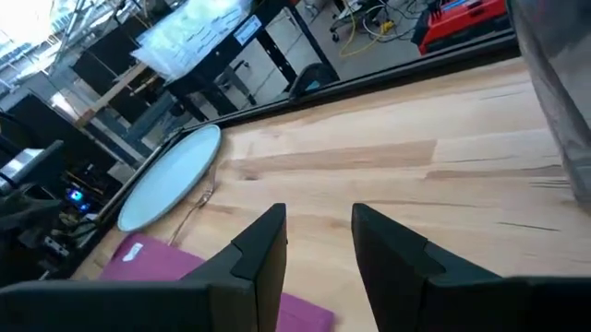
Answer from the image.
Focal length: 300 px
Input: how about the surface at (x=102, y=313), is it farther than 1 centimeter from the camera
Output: yep
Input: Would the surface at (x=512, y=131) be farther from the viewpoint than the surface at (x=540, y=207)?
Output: yep
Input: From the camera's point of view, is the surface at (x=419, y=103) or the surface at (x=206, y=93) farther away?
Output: The farther one is the surface at (x=206, y=93).
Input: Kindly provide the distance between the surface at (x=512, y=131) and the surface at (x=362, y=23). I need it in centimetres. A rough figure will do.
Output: My estimate is 307 centimeters.
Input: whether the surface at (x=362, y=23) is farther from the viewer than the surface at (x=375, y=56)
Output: yep
